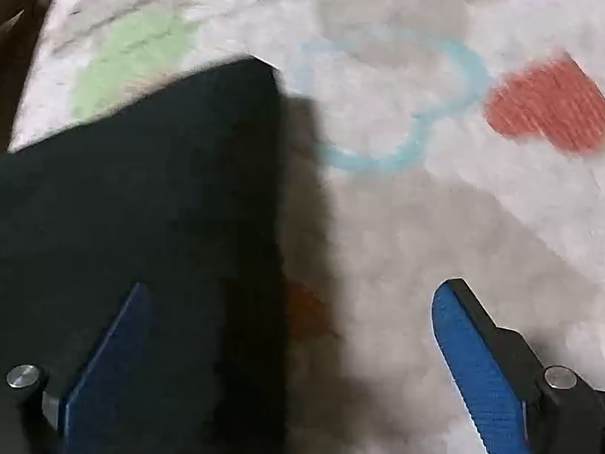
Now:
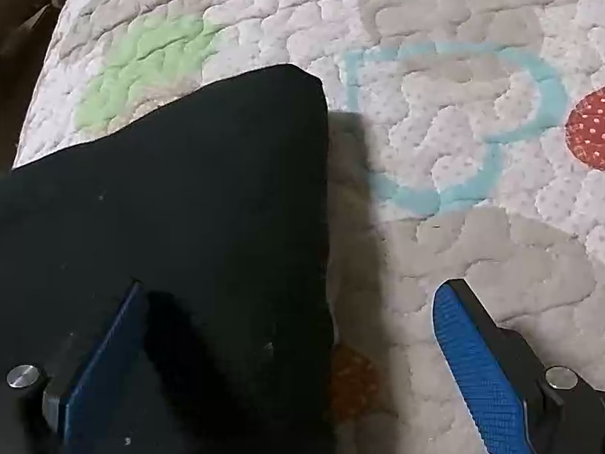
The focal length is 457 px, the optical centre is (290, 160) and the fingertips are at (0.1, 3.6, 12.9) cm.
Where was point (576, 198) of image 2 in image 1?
[493, 162]
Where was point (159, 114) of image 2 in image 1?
[145, 101]
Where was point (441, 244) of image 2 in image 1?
[378, 200]
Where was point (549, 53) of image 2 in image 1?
[474, 40]
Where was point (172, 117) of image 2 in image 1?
[158, 99]
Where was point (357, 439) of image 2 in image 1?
[308, 360]
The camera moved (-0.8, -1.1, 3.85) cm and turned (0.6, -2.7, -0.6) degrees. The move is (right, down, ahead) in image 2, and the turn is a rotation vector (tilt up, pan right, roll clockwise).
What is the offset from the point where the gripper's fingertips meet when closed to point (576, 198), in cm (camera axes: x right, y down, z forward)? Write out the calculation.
In image 1: (493, 162)
Lens distortion: too large to triangulate
Depth by eye ≈ 14.6 cm
Right of the camera ≈ 10.7 cm
Down from the camera ≈ 1.4 cm
From the fingertips = (right, down, depth) - fingertips = (10.7, 1.4, 14.6) - (0.1, 3.6, 12.9) = (10.6, -2.2, 1.7) cm
Would closing now pinch that exact spot? no
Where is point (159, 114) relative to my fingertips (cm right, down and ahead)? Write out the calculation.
In image 1: (145, 101)
Lens distortion: too large to triangulate
Depth by eye ≈ 16.9 cm
Right of the camera ≈ -5.0 cm
Down from the camera ≈ -1.8 cm
From the fingertips = (right, down, depth) - fingertips = (-5.0, -1.8, 16.9) - (0.1, 3.6, 12.9) = (-5.1, -5.4, 4.0) cm
Would closing now pinch that exact spot? no
